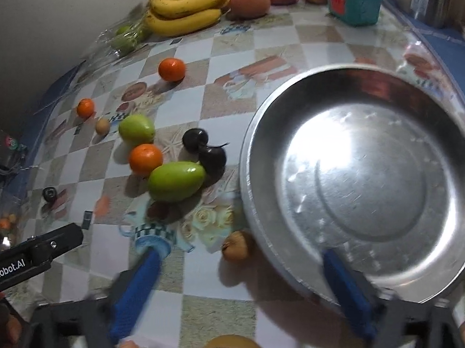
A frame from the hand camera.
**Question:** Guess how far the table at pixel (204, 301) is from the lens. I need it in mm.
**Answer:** ~169 millimeters

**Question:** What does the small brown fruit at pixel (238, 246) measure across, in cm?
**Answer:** ~2.2 centimeters

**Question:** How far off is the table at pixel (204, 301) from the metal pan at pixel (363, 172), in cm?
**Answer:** ~18.0 centimeters

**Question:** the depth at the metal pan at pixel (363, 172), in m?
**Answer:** ~0.176 meters

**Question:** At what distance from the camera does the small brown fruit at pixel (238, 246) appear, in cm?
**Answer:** ~15.9 centimeters

